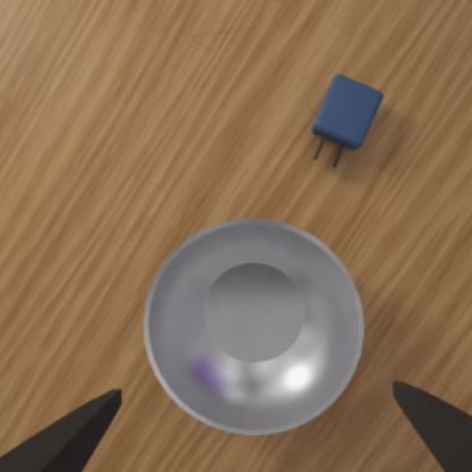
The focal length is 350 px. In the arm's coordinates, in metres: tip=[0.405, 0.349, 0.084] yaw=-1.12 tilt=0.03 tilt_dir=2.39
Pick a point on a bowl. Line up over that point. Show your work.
Bowl: pixel (253, 326)
Going straight down, the gripper lands at: (259, 318)
Error right in the picture ≈ -0.004 m
Error up in the picture ≈ -0.005 m
Picture right, in the arm's axes = (cos(yaw), sin(yaw)) = (cos(-1.12), sin(-1.12)) = (0.436, -0.900)
Picture up, in the arm's axes = (-sin(yaw), cos(yaw)) = (0.900, 0.436)
Move = error right × picture right + error up × picture up = -0.004 × (0.436, -0.900) + (-0.005) × (0.900, 0.436) = (-0.006, 0.001) m
Goal = tip + move = (0.405, 0.349) + (-0.006, 0.001) = (0.399, 0.350) m
Length of the move = √((-0.006)² + 0.001²) = 0.006 m
Lined up to begin with (within 0.02 m)? 0.006 < 0.02, so yes
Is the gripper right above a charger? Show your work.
Charger: pixel (346, 114)
Going straight down, the gripper lands at: (259, 318)
Error right in the picture ≈ 0.055 m
Error up in the picture ≈ 0.125 m
Picture right, in the arm's axes = (cos(yaw), sin(yaw)) = (cos(-1.12), sin(-1.12)) = (0.436, -0.900)
Picture up, in the arm's axes = (-sin(yaw), cos(yaw)) = (0.900, 0.436)
Move = error right × picture right + error up × picture up = 0.055 × (0.436, -0.900) + 0.125 × (0.900, 0.436) = (0.136, 0.005) m
Goal = tip + move = (0.405, 0.349) + (0.136, 0.005) = (0.541, 0.354) m
Length of the move = √(0.136² + 0.005²) = 0.136 m
Lined up (within 0.02 m)? 0.136 ≥ 0.02, so no
